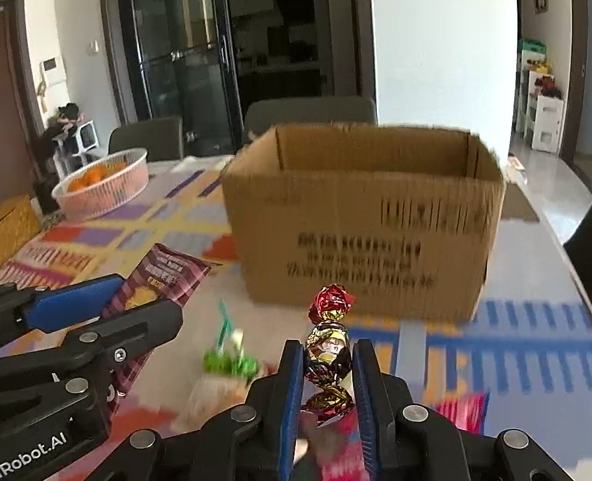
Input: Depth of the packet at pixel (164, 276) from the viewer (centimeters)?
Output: Around 14.8 centimetres.
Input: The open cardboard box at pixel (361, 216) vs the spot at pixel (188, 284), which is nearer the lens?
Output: Pretty sure it's the spot at pixel (188, 284).
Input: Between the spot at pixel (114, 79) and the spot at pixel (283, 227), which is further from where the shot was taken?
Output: My answer is the spot at pixel (114, 79).
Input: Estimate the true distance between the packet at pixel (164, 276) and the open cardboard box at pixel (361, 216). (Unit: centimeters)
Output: They're about 15.9 centimetres apart.
